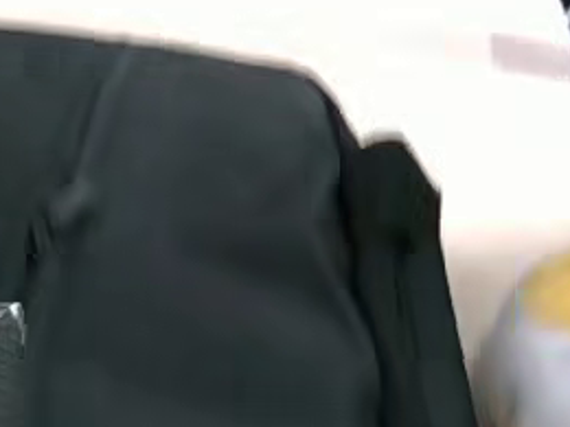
### Which is at a greater distance from the camera, pixel x=154, y=198 or pixel x=207, y=71? Answer in a sentence.
Ranking pixel x=154, y=198 and pixel x=207, y=71 by depth, the farther comes out as pixel x=207, y=71.

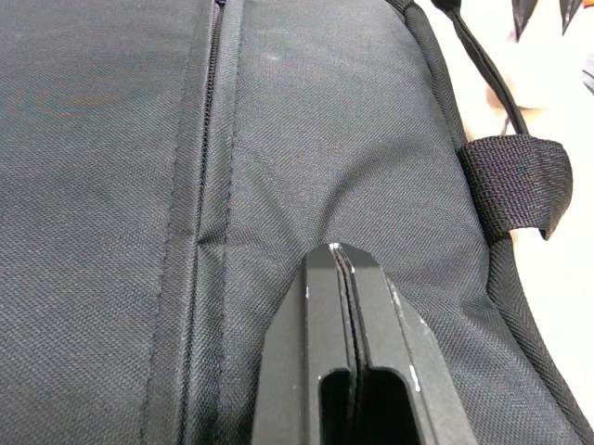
### Which is at a greater distance from the camera, pixel x=493, y=86 or pixel x=63, y=225? Answer in a sentence.
Ranking pixel x=493, y=86 and pixel x=63, y=225 by depth, the farther comes out as pixel x=493, y=86.

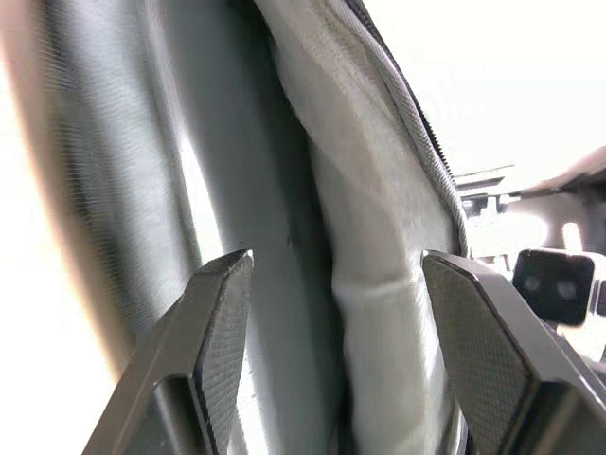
### Which is at a greater distance from the camera, pixel x=389, y=125 or pixel x=464, y=404? Answer in a sentence.
Ranking pixel x=389, y=125 and pixel x=464, y=404 by depth, the farther comes out as pixel x=389, y=125.

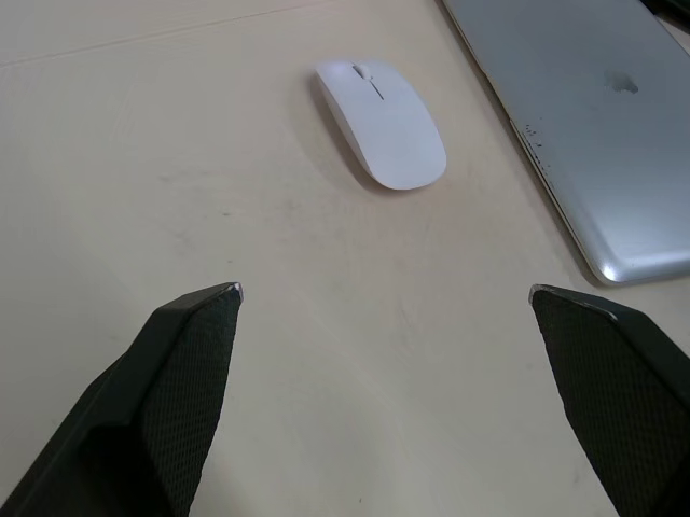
### Which is at a greater distance from the camera, pixel x=456, y=31 or pixel x=650, y=380? Answer in a sentence.
Ranking pixel x=456, y=31 and pixel x=650, y=380 by depth, the farther comes out as pixel x=456, y=31.

